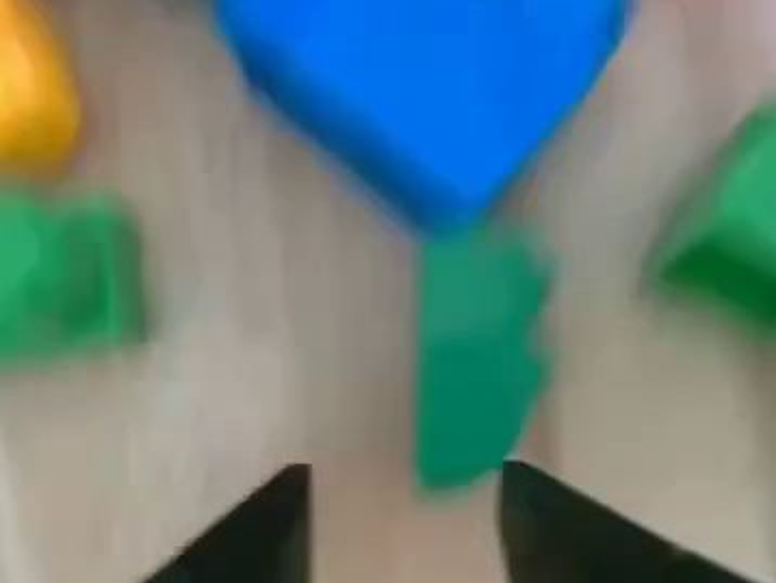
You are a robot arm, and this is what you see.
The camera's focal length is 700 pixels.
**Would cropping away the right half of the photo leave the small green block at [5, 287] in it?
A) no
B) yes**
B) yes

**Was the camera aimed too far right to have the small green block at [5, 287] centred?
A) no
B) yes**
B) yes

